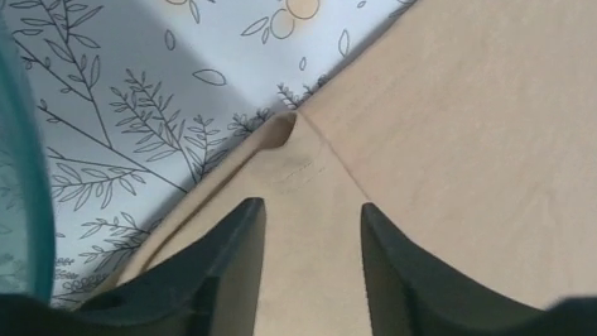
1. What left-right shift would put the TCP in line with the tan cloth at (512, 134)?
right by 10.8 cm
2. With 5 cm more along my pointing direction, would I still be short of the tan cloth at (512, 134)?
yes
